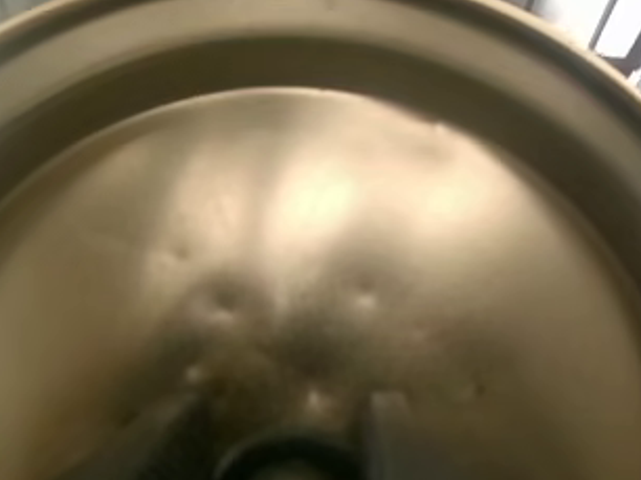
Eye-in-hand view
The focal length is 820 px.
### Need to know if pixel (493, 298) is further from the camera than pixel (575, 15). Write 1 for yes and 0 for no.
0

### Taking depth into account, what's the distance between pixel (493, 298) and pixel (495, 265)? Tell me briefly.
I'd say 0.6cm.

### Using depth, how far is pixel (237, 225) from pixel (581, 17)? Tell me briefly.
About 229.2cm, straight-line.

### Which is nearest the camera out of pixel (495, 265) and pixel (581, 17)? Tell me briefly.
Going with pixel (495, 265).

